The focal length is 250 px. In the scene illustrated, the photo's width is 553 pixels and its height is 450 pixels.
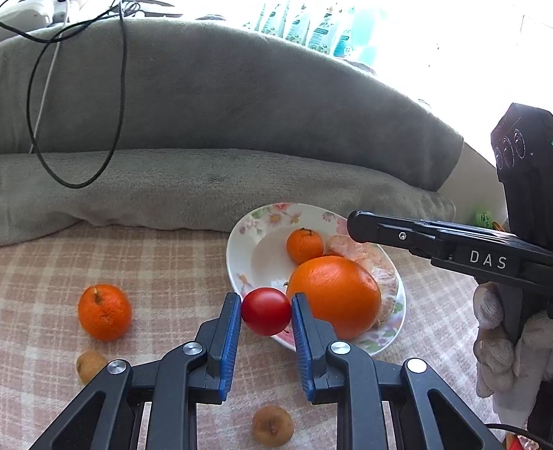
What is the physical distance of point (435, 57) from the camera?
0.981 m

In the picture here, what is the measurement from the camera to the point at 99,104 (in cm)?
17.3

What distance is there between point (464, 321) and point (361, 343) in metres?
0.226

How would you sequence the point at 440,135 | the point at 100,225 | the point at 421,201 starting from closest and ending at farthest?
the point at 100,225
the point at 440,135
the point at 421,201

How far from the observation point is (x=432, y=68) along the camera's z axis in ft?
3.390

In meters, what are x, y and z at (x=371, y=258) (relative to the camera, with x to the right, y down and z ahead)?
(0.094, 0.032, 0.236)

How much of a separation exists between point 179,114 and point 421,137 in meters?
0.332

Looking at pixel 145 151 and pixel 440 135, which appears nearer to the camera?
pixel 145 151

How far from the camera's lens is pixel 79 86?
15.2cm

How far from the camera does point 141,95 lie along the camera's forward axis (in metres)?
0.186

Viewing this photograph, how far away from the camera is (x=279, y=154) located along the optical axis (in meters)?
0.273

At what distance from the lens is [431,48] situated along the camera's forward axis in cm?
93.5

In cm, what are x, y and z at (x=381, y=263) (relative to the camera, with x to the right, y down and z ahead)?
(10.2, 3.7, 23.0)

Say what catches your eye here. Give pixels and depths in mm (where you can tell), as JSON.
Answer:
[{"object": "checked cloth", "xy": [3, 312]}, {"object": "floral plate", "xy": [248, 249], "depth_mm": 226}, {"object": "grey blanket roll", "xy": [188, 183], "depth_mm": 215}, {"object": "mandarin", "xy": [105, 312], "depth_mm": 130}, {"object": "red cherry tomato", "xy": [265, 311], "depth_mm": 114}, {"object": "black cable", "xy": [122, 84]}]

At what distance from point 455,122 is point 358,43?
4.219 ft

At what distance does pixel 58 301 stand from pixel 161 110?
0.193 meters

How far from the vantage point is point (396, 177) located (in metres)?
0.358

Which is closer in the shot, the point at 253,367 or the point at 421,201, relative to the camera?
the point at 253,367
